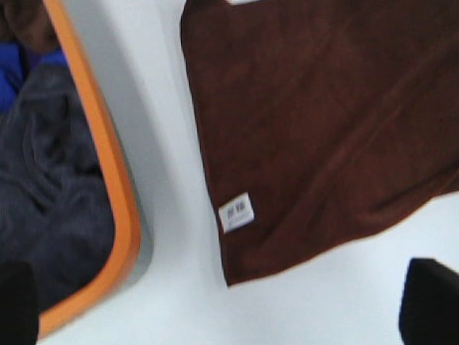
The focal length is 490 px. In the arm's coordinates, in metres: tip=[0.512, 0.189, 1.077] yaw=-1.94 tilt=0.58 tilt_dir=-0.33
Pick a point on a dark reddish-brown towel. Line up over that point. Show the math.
Dark reddish-brown towel: pixel (355, 98)
Spot straight below the gripper: (219, 280)
Offset right in the image ≈ 0.135 m
Offset up in the image ≈ 0.182 m
Image right, in the arm's axes = (cos(yaw), sin(yaw)) = (cos(-1.94), sin(-1.94)) = (-0.361, -0.933)
Image up, in the arm's axes = (-sin(yaw), cos(yaw)) = (0.933, -0.361)
Move = offset right × image right + offset up × image up = 0.135 × (-0.361, -0.933) + 0.182 × (0.933, -0.361) = (0.121, -0.192) m
Target = tip + move = (0.512, 0.189) + (0.121, -0.192) = (0.633, -0.003) m
Length of the move = √(0.121² + (-0.192)²) = 0.227 m
Lined up before the move (within 0.02 m)? 0.227 ≥ 0.02, so no
